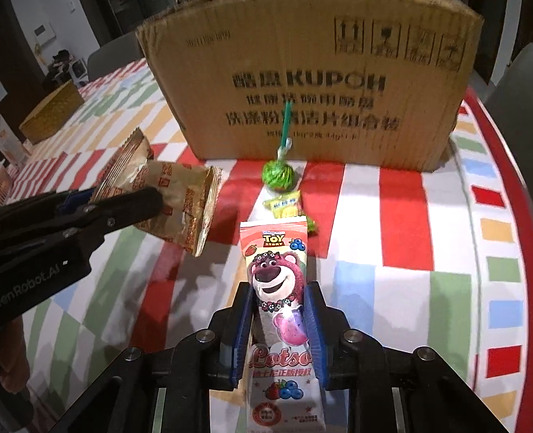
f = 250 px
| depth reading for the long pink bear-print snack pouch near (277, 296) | 12 centimetres |
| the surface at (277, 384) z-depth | 10 centimetres |
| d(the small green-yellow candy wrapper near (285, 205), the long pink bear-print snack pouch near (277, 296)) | 8 centimetres |
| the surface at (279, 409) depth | 9 centimetres |
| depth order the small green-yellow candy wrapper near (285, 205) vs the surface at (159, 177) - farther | the small green-yellow candy wrapper near (285, 205) |
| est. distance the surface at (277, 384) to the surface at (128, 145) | 16 centimetres |
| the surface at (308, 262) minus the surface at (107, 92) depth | -35 centimetres |
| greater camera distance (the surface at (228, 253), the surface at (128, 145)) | the surface at (228, 253) |
